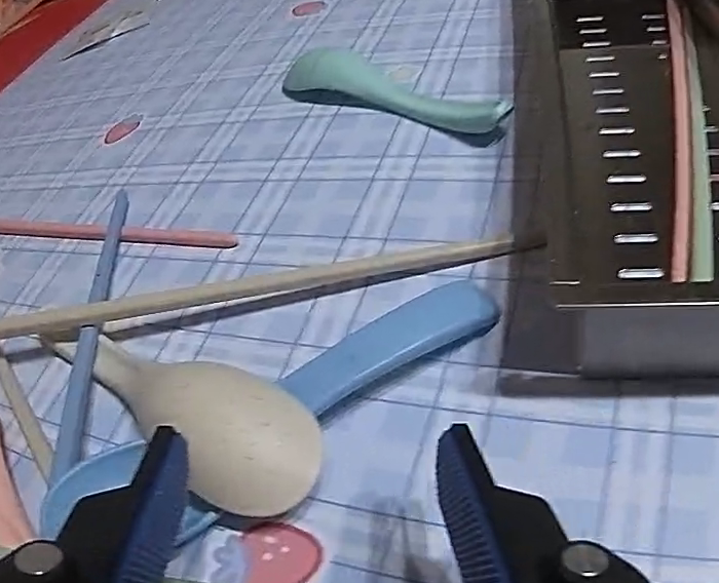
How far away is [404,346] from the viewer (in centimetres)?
17.7

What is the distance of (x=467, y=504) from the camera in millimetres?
100

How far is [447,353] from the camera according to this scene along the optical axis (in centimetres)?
18.9

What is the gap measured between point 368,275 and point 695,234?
11.3cm

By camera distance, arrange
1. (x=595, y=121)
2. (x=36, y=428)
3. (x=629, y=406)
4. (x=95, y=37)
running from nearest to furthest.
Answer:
(x=629, y=406) < (x=36, y=428) < (x=595, y=121) < (x=95, y=37)

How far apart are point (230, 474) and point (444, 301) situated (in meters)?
0.079

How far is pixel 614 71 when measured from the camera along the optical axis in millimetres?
270

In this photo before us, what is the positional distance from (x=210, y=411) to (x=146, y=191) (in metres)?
0.176

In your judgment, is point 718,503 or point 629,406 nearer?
point 718,503

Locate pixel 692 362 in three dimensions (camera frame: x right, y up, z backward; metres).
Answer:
(0.091, -0.020, -0.155)

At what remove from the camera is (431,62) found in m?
0.317

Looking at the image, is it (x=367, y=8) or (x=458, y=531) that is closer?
(x=458, y=531)

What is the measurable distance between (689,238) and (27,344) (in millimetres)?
259

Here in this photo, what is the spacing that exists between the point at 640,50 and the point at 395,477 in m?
0.242

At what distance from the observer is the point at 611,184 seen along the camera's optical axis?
0.721 feet

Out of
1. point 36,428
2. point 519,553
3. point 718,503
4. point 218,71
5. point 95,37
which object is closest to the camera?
point 519,553

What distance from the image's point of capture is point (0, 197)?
351 millimetres

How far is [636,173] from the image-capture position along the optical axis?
0.220 metres

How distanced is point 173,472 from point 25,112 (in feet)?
1.470

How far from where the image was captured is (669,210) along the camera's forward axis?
0.666ft

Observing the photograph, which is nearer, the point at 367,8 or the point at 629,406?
the point at 629,406

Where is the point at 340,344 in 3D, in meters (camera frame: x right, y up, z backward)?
(-0.005, -0.015, -0.181)

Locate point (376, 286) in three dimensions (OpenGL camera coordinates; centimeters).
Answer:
(0.6, 0.2, -21.7)
